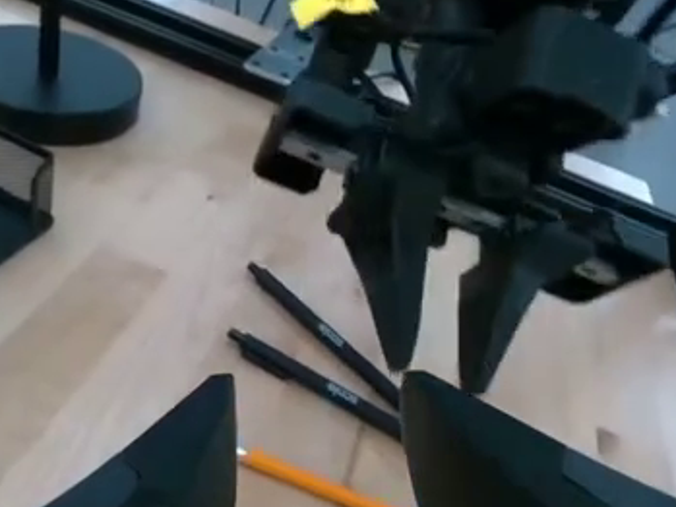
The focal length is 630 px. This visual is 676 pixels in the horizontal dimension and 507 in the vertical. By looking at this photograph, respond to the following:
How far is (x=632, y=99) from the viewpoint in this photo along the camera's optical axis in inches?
9.58

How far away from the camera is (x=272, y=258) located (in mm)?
430

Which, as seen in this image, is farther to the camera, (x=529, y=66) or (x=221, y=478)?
(x=529, y=66)

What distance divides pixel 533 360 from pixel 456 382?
7.3cm

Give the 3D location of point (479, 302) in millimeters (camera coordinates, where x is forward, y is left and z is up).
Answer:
(279, -60, -22)

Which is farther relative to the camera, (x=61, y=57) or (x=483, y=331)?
(x=61, y=57)

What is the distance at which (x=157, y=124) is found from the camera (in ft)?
1.686

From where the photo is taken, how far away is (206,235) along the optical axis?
425 mm

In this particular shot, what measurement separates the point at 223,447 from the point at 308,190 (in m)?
0.228

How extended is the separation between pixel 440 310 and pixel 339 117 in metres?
0.224

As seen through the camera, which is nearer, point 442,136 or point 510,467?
point 510,467

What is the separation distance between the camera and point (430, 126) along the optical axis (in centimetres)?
27.0

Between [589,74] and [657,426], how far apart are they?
28.5cm

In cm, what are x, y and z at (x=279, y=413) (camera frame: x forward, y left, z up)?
(33.1, 3.1, -8.6)

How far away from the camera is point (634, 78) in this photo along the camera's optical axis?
0.243 meters

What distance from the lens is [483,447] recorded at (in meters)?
0.077

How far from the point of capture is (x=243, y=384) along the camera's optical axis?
1.106ft

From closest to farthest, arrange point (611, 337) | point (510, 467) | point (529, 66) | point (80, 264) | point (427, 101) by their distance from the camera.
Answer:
point (510, 467) < point (529, 66) < point (427, 101) < point (80, 264) < point (611, 337)

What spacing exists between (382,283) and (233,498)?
171 mm

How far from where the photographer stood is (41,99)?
0.438 metres

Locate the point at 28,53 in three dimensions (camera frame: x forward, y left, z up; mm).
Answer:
(481, 248, 161)

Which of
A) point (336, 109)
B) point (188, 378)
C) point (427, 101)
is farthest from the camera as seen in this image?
point (188, 378)
